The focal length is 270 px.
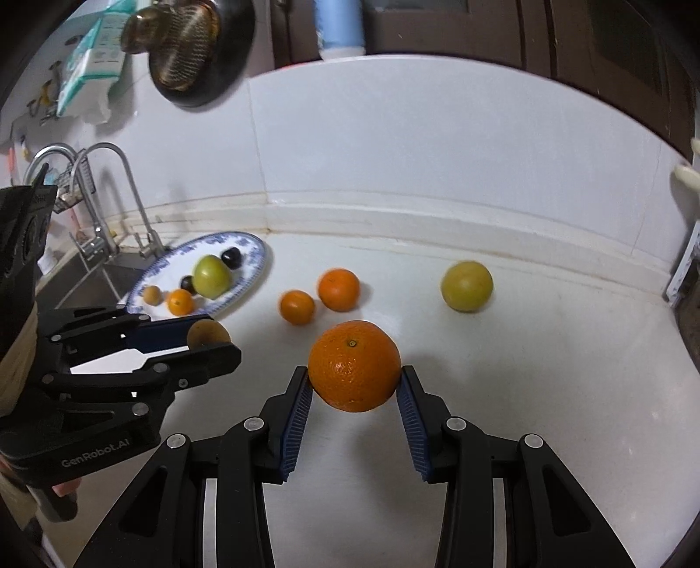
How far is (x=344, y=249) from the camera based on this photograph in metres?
0.347

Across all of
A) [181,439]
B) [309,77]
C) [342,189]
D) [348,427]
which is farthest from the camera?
[342,189]

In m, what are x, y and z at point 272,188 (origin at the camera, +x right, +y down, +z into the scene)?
(-0.124, -0.168, 0.370)

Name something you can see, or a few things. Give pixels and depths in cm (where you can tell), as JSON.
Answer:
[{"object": "dark pan", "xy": [193, 57]}, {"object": "faucet", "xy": [135, 192], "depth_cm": 31.8}, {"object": "large orange", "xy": [355, 366], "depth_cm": 10.1}, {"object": "sink", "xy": [94, 284]}]

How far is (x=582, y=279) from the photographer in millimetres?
276

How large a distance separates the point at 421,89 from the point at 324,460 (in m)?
0.363

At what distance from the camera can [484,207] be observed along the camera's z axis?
30.1cm

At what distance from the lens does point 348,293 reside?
24.3 centimetres

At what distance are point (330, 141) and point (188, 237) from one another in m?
0.325

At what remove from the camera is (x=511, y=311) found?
0.811 feet

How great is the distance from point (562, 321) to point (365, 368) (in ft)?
0.834

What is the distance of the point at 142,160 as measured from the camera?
0.378 m

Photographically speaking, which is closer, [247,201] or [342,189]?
[342,189]

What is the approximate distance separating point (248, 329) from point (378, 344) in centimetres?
18.1

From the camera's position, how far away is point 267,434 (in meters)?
0.075

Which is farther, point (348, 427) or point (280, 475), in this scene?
point (348, 427)

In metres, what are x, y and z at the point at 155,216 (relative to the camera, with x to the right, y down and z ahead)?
(-0.446, -0.187, 0.462)

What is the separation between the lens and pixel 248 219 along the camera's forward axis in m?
0.401
